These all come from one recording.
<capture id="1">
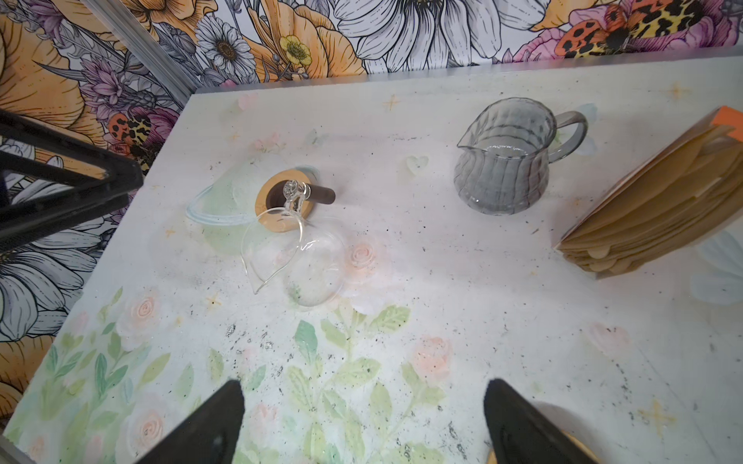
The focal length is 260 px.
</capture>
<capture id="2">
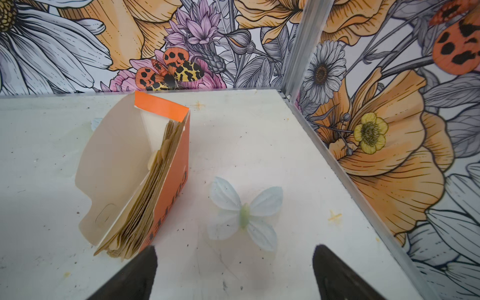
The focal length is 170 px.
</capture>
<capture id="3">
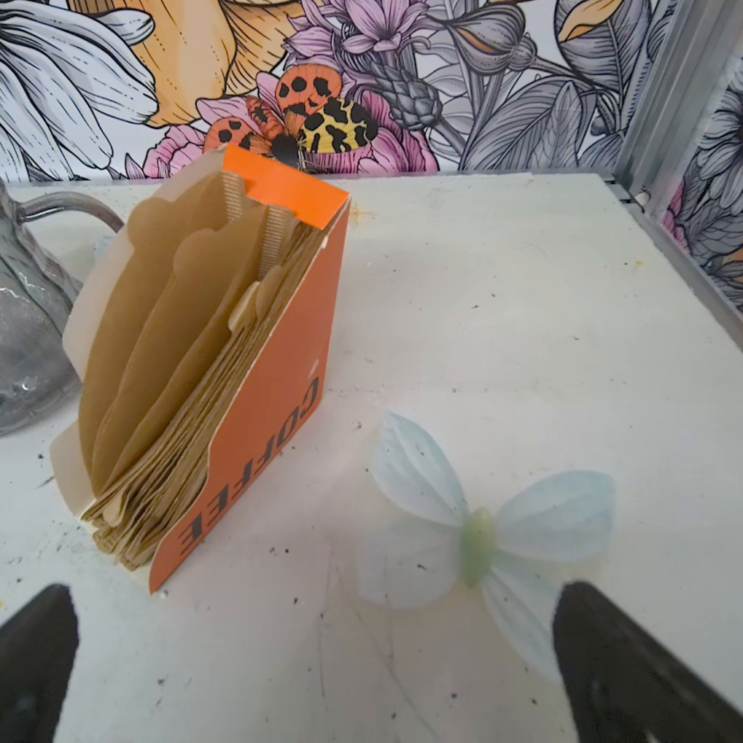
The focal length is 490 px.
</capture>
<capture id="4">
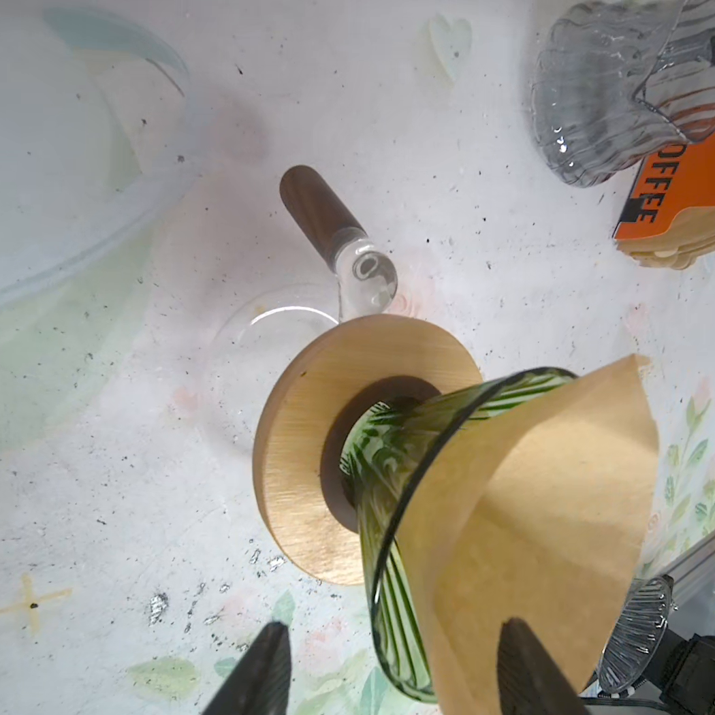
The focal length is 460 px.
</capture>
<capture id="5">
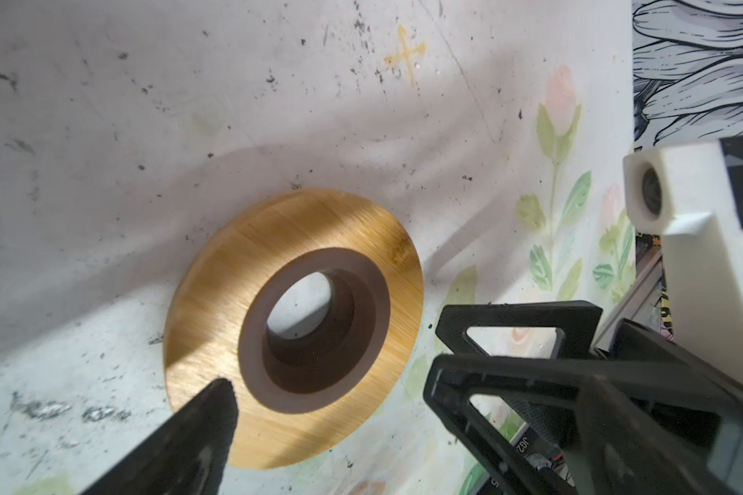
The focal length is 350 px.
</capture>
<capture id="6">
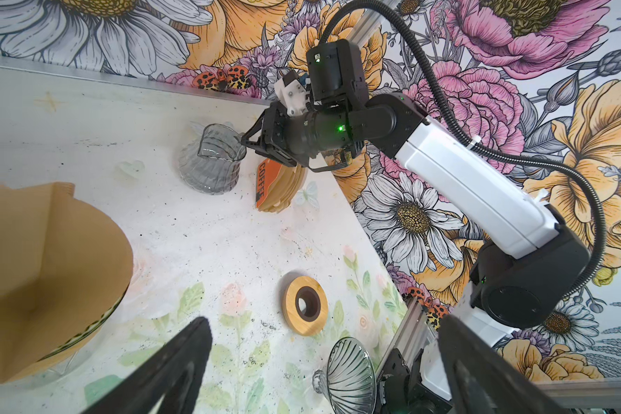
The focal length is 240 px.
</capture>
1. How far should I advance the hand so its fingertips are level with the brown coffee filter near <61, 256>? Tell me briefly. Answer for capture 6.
Close to 7.6 centimetres.
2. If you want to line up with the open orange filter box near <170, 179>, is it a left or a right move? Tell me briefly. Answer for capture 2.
left
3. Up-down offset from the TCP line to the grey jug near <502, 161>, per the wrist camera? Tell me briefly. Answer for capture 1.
A correction of 4.0 centimetres up.
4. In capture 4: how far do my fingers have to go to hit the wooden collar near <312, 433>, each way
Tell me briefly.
2.7 centimetres left, 0.6 centimetres up and 7.1 centimetres forward in the gripper frame.
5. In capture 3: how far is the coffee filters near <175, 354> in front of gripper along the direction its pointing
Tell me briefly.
That'd be 8.6 centimetres.
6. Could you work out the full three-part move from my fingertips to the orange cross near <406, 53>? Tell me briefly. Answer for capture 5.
0.1 centimetres right, 6.9 centimetres up and 12.2 centimetres forward, gripper frame.
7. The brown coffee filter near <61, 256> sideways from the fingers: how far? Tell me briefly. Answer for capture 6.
19.2 centimetres left.
